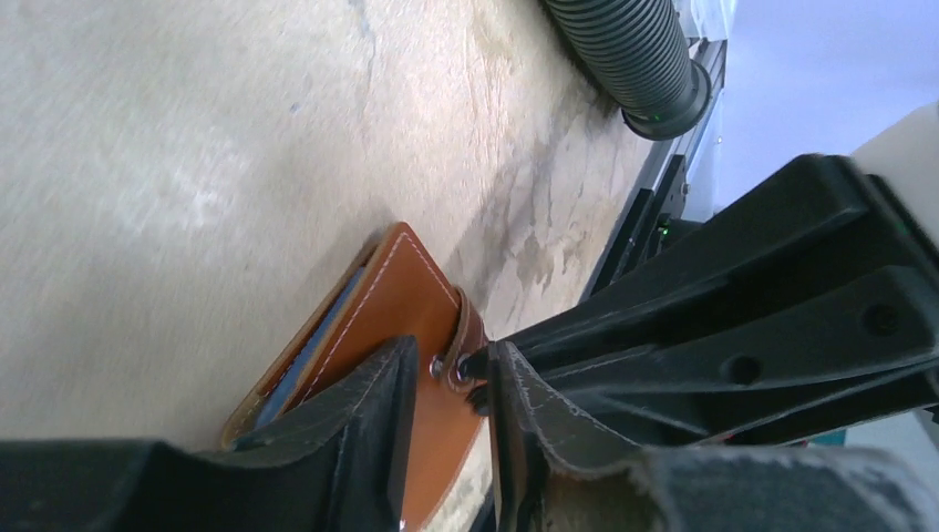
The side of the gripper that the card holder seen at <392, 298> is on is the left.
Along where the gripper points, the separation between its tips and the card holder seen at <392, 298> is 0.011 m.
